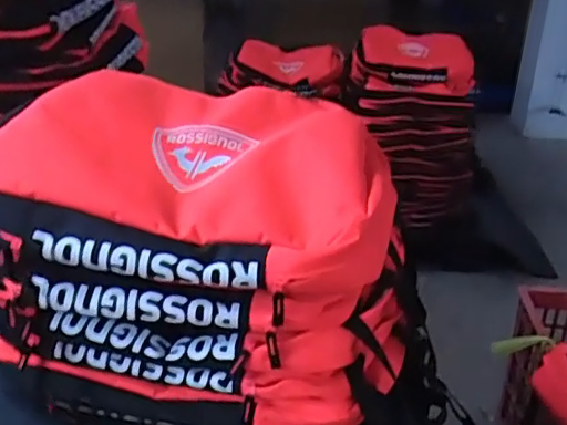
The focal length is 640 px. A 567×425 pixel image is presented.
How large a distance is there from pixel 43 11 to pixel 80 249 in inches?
22.20

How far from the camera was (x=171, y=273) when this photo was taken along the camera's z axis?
65.1 centimetres

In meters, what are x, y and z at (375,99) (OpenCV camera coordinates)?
(0.362, -0.445, 2.503)

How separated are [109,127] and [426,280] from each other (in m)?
1.973

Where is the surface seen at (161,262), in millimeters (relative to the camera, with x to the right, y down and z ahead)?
(-125, 51, 651)

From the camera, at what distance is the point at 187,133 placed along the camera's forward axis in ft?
2.888

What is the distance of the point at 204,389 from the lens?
0.727 metres

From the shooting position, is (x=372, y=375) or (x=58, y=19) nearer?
(x=372, y=375)

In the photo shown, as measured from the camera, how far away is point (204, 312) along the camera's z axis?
2.230 feet

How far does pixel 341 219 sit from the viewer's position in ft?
2.170

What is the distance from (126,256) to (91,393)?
223 mm

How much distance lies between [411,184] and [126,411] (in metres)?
1.924

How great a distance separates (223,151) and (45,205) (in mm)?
259

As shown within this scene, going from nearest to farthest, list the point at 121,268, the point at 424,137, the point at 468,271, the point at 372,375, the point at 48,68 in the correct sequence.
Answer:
the point at 121,268 → the point at 372,375 → the point at 48,68 → the point at 424,137 → the point at 468,271

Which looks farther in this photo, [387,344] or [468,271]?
[468,271]

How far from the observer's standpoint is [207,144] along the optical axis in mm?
877

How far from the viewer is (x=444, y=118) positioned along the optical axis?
8.351 feet

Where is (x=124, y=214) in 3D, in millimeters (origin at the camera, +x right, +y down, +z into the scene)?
(-172, 2, 688)

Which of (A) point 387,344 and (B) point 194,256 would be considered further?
(A) point 387,344

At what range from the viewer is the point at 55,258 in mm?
664

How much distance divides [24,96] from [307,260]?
2.014 ft

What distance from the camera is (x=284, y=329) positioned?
0.691 m

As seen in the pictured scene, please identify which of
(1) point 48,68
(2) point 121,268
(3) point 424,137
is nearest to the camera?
(2) point 121,268
